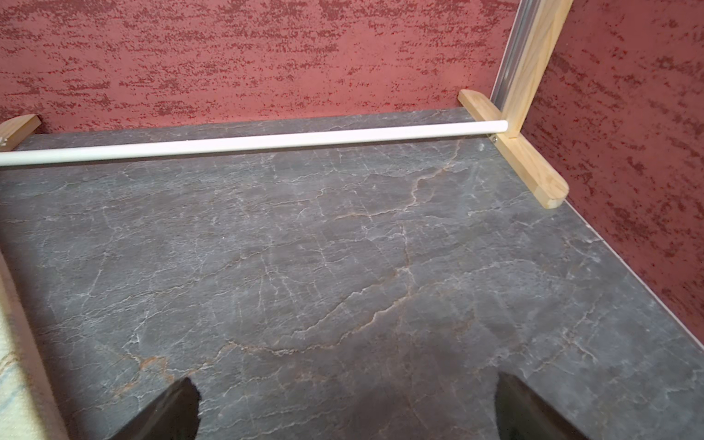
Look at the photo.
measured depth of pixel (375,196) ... 0.31 m.
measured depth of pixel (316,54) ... 0.40 m.
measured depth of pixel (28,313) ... 0.21 m.
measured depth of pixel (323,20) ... 0.37 m.
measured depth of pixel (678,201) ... 0.27 m.
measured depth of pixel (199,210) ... 0.29 m.
